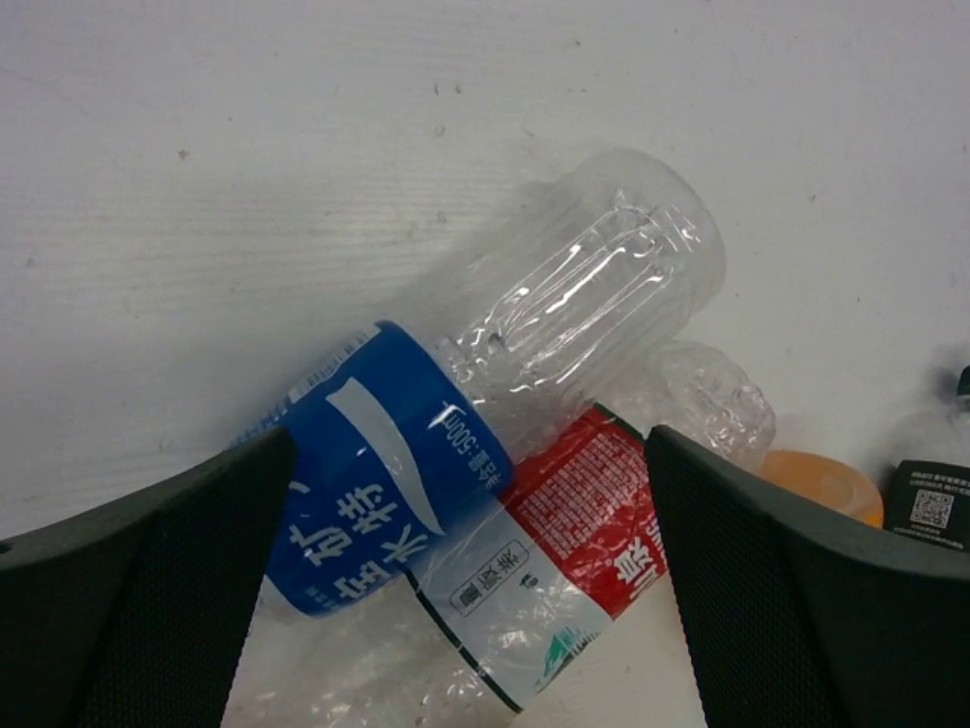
### If the gripper moves right, does it get farther from the red-label bottle located at column 584, row 508?
nope

### one word, left or right: which side of the blue-label bottle located at column 372, row 493 is the red-label bottle located at column 584, row 508 on in the picture?
right

